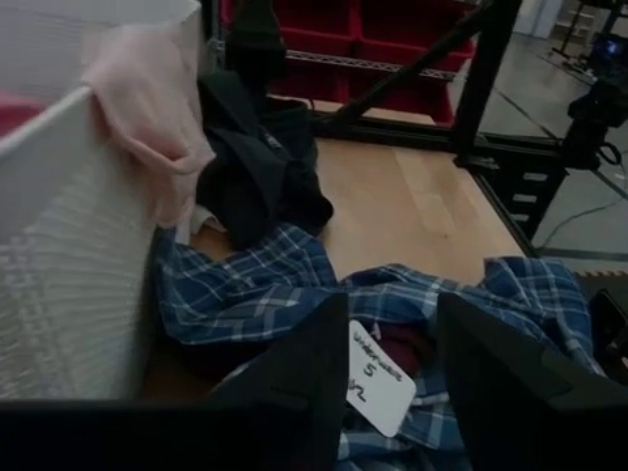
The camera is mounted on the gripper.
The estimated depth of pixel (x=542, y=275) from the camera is 38.7 centimeters.
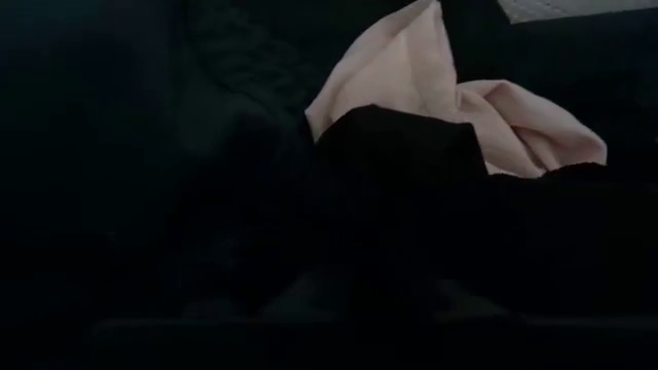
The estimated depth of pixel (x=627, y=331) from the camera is 3.6 centimeters.
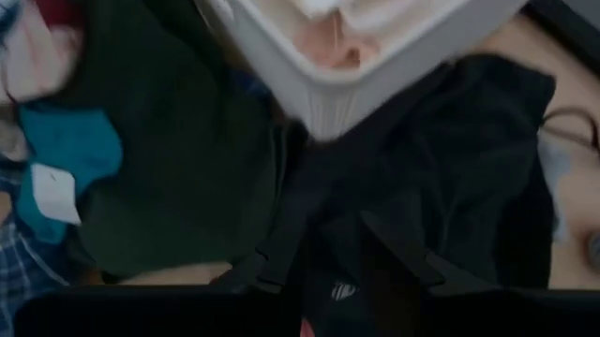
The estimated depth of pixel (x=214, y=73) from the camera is 29.3 centimeters.
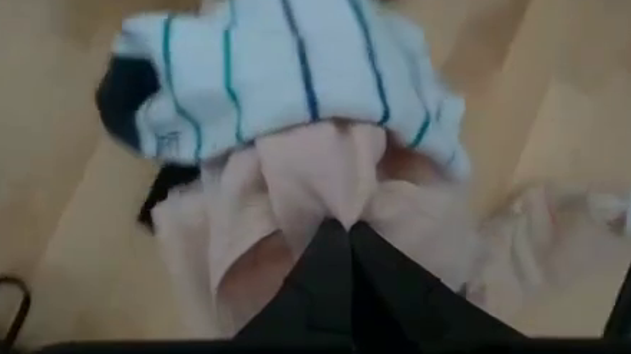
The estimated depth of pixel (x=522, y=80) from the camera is 38.3 centimeters.
